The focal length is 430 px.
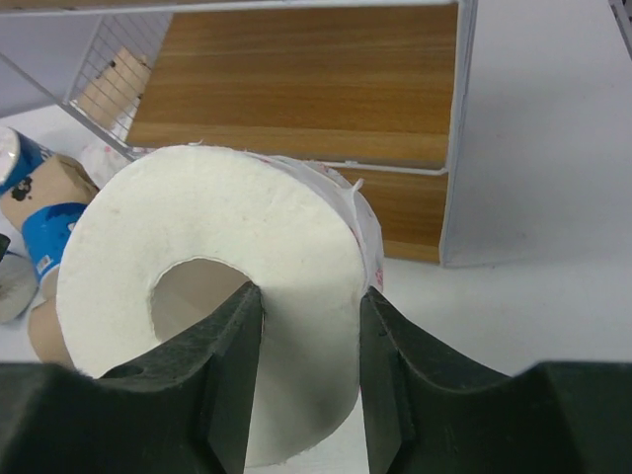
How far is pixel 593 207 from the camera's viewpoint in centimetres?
50.5

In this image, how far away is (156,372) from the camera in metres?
0.071

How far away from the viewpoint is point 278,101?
14.25 inches

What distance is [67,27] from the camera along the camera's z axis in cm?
65.0

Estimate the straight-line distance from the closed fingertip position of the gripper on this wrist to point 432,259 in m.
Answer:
0.405

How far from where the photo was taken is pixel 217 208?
0.434ft

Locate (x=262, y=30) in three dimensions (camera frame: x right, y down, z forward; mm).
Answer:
(-50, -191, 394)

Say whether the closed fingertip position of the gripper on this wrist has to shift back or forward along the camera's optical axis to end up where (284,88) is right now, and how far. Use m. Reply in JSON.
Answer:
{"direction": "forward", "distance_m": 0.216}

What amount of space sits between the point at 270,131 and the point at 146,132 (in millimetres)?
125

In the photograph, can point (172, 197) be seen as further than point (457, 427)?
Yes

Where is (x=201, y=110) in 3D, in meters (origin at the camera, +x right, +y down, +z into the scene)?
(-0.102, -0.114, 0.383)

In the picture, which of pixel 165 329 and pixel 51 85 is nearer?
pixel 165 329

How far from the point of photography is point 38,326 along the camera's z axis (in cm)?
53.8

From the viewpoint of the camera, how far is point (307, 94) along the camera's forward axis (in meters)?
0.356

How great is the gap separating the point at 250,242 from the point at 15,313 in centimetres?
70.5

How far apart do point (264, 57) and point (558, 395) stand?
15.57 inches

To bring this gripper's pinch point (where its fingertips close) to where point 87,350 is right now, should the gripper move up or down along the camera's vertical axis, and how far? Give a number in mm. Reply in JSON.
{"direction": "down", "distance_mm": 22}

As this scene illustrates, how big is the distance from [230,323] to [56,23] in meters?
0.744

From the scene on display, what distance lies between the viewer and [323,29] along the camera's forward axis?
0.373 m

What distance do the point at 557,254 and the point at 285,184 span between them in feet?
1.560

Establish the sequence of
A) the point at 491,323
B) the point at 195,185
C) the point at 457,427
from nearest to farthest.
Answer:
1. the point at 457,427
2. the point at 195,185
3. the point at 491,323

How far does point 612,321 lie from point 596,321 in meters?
0.015

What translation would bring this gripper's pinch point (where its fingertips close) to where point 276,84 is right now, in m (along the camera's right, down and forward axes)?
(-0.030, -0.149, 0.219)

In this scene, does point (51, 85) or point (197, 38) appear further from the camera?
point (51, 85)

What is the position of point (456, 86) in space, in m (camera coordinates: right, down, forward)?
(0.102, -0.110, 0.310)

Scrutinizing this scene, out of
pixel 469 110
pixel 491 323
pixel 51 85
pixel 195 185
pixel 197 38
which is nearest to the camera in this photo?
pixel 195 185

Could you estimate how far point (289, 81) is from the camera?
14.39 inches
